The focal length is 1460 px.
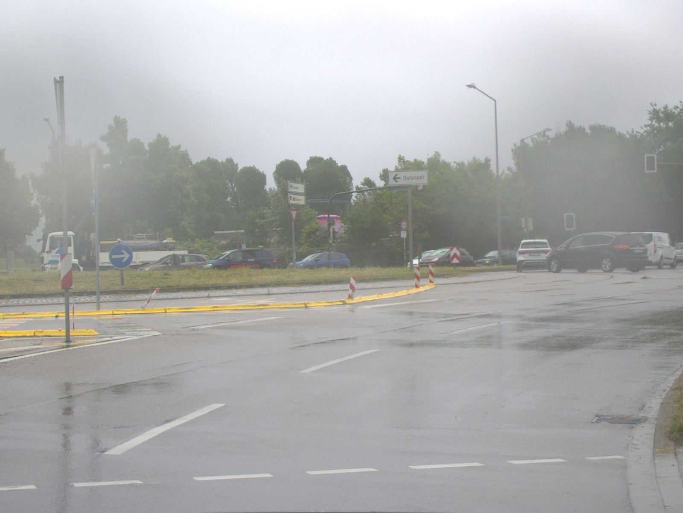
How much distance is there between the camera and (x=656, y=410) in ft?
42.5

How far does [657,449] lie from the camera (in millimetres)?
10570

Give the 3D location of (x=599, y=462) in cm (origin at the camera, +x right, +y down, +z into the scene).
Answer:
(175, 139, 995)

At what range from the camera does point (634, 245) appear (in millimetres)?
57957

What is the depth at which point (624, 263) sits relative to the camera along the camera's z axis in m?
58.3

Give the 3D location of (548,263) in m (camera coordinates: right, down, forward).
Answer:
(9.77, 0.34, 69.31)

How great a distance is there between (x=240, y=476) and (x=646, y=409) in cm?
480

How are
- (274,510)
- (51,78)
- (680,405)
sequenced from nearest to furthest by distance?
(274,510), (680,405), (51,78)

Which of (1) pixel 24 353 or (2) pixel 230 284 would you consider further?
(2) pixel 230 284

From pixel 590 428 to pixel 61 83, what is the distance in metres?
10.9

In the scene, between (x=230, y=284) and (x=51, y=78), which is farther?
(x=230, y=284)

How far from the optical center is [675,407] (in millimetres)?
12125

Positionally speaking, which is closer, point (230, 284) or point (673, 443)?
point (673, 443)

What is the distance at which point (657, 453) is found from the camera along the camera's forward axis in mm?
10504

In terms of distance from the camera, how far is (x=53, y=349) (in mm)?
20014

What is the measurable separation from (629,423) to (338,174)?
33673 mm

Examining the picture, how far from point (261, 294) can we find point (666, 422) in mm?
21945

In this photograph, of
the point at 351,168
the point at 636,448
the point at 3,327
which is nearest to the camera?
the point at 636,448

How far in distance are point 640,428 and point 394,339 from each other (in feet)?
111

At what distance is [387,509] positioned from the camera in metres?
8.00

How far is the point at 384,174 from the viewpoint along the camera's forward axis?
4535cm

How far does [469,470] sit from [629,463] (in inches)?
47.0

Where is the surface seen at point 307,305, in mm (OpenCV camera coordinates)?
(-680, 966, 28762)
